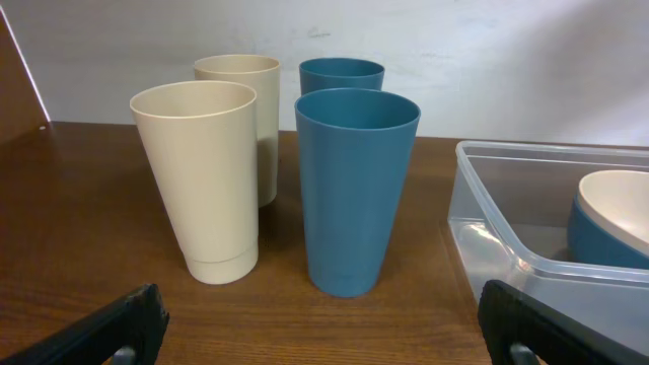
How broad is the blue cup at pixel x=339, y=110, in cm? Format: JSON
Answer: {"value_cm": 7.4}
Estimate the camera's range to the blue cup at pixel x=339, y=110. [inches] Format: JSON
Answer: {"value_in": 10.9}
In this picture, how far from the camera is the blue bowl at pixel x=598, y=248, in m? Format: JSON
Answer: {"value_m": 0.287}
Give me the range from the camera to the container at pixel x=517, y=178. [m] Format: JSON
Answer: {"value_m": 0.364}
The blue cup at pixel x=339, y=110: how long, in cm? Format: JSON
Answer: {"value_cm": 17.7}
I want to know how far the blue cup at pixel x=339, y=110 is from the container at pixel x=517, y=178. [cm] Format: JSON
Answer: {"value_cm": 22.8}
